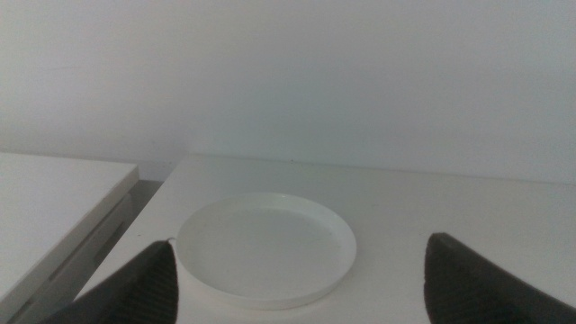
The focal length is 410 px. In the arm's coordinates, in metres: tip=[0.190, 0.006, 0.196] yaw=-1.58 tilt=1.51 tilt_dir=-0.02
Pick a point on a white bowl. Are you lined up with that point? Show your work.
White bowl: pixel (265, 247)
Going straight down, the gripper lands: below the image
Offset right in the image ~ -0.012 m
Offset up in the image ~ 0.259 m
Image right, in the arm's axes = (cos(yaw), sin(yaw)) = (cos(-1.58), sin(-1.58)) = (-0.009, -1.000)
Image up, in the arm's axes = (-sin(yaw), cos(yaw)) = (1.000, -0.009)
Move = offset right * image right + offset up * image up = -0.012 * (-0.009, -1.000) + 0.259 * (1.000, -0.009) = (0.259, 0.010) m
New position = tip + move = (0.190, 0.006) + (0.259, 0.010) = (0.449, 0.016) m
Length of the move = sqrt(0.259**2 + 0.010**2) = 0.259 m
Lined up (within 0.02 m)? 0.259 >= 0.02, so no
